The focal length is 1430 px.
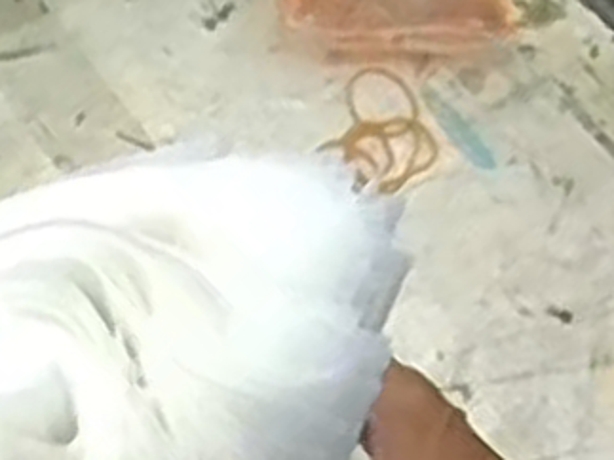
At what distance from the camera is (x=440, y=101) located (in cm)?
69.8

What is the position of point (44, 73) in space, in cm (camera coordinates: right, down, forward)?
(-12.6, -7.6, 68.3)

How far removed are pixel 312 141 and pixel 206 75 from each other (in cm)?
6.3

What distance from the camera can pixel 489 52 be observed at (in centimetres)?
69.7

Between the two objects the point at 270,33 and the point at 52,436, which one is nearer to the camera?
the point at 52,436

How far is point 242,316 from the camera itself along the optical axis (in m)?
0.359

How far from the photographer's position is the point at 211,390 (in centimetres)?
34.8

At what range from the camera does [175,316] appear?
35.6 cm

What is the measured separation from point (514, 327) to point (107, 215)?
314 millimetres

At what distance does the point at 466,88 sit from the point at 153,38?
0.155 metres

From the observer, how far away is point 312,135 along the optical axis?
2.249ft

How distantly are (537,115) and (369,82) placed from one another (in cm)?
8.1

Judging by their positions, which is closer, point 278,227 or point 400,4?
point 278,227

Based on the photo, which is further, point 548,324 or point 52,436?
point 548,324

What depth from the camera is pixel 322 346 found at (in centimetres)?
35.9

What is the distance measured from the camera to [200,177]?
0.381 m

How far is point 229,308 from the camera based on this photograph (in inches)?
14.13

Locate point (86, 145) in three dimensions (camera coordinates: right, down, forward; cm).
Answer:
(-10.4, -4.0, 66.8)

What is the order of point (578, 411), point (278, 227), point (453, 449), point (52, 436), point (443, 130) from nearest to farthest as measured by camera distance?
point (52, 436) → point (278, 227) → point (453, 449) → point (578, 411) → point (443, 130)

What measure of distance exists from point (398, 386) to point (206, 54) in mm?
281

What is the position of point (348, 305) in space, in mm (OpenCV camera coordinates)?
(11, 19, 366)

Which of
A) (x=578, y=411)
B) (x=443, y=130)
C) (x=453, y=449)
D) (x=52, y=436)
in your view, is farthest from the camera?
(x=443, y=130)

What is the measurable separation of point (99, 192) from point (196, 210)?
0.026 metres
